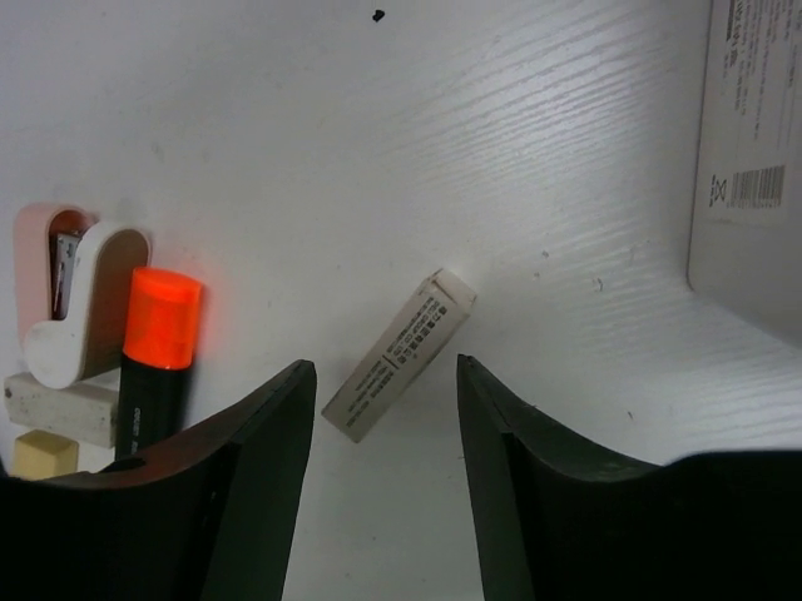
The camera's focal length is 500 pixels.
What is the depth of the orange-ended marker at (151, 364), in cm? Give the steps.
Physical size ≈ 2.5 cm
Edges: (121, 361), (190, 369)
Size in pixels = sqrt((190 - 121)^2 + (369 - 361)^2) = 69 px
Depth = focal length * physical size / size in pixels = 500 * 2.5 / 69 = 18.1 cm
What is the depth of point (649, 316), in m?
0.15
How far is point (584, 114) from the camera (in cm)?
14.8
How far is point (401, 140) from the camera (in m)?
0.16
